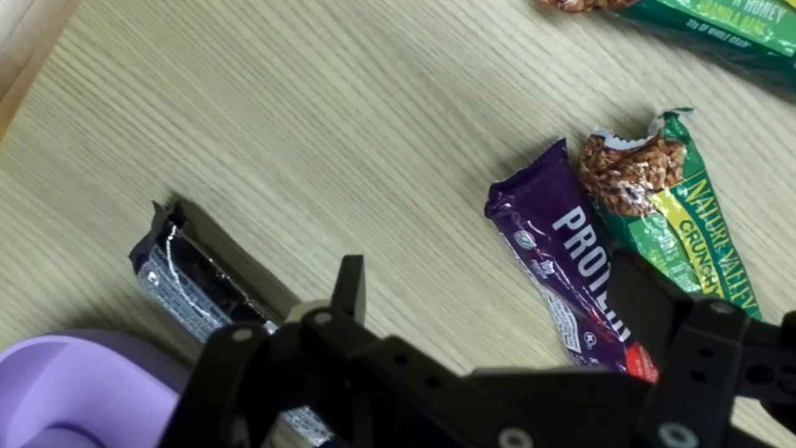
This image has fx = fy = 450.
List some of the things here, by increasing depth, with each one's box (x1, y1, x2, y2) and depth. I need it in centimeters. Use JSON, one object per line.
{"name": "green granola bar", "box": [579, 108, 762, 319], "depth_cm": 17.7}
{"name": "purple protein bar", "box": [484, 139, 657, 381], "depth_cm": 18.5}
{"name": "black snack bar", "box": [129, 202, 333, 447], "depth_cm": 22.1}
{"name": "purple plastic bowl", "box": [0, 330, 190, 448], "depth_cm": 26.7}

